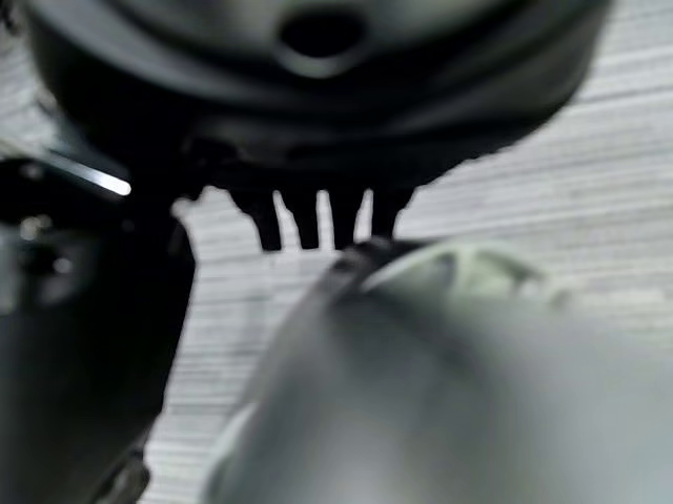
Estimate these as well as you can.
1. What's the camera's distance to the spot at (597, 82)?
61.7 cm.
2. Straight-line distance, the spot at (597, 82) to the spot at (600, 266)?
37.4 cm.
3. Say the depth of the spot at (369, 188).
8.6 cm.
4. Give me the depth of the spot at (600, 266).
54.0 cm.
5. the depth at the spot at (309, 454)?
10.5 cm.
